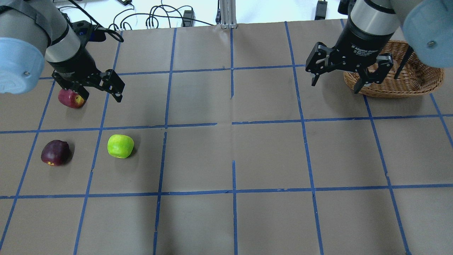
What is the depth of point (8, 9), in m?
0.353
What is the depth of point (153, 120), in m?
0.906
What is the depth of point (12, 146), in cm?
90.0
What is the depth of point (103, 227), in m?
0.766
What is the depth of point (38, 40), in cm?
37.1
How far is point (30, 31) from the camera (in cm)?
36.1
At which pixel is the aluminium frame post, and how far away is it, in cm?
(228, 7), 97.1 cm
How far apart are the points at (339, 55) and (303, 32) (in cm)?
64.4
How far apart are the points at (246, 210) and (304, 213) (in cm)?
17.4
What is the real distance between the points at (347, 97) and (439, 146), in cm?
31.8
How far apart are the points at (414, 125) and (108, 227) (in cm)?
105.8
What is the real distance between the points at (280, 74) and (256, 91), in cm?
12.0
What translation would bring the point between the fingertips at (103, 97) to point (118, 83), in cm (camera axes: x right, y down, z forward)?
6.4, -2.9, -5.4
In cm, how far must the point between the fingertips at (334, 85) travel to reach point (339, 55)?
10.4
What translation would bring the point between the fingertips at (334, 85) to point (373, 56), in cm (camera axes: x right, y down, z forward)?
1.1, -2.8, -12.9
